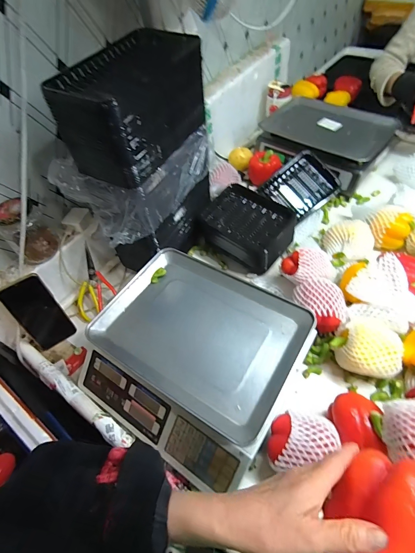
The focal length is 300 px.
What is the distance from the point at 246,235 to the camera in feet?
2.214

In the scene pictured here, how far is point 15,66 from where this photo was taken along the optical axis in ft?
1.620

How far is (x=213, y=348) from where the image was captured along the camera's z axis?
506 mm

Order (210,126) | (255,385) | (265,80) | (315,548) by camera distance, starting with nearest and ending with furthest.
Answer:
(315,548) < (255,385) < (210,126) < (265,80)

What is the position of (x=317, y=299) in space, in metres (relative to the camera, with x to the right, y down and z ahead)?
(0.198, 0.042, 0.541)

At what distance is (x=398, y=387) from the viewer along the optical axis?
1.687 ft

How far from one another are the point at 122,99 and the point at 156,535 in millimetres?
527

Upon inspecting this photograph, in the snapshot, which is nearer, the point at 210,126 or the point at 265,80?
the point at 210,126

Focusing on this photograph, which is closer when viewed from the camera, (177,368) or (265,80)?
(177,368)

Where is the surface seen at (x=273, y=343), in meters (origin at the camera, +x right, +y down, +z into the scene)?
(0.106, 0.108, 0.482)

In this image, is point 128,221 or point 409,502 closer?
point 409,502

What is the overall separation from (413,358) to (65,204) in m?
0.738

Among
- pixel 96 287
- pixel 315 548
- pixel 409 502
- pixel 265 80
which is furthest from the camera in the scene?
pixel 265 80

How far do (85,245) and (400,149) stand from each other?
96.9cm

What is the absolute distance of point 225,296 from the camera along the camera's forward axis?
562mm

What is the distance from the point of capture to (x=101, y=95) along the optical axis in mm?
438

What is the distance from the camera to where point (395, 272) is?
541 millimetres

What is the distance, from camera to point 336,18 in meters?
1.259

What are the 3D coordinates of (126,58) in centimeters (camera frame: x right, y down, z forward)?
(-13.2, -35.8, 49.4)

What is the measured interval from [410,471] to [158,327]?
0.390 m

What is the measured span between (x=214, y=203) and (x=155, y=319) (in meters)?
0.325

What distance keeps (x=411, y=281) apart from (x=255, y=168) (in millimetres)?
487

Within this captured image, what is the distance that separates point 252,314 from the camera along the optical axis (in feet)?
1.733
